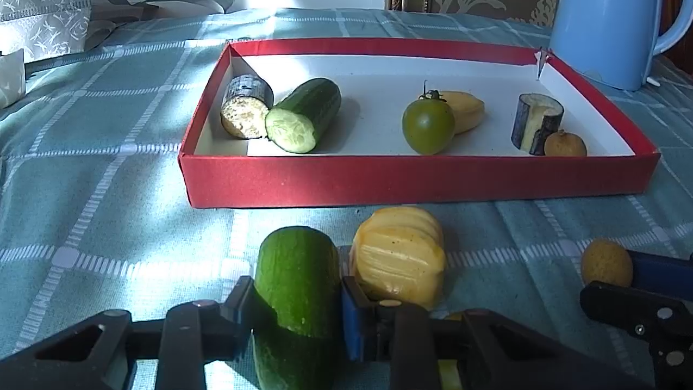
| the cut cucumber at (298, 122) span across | 1.3 inches |
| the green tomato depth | 9.1 inches |
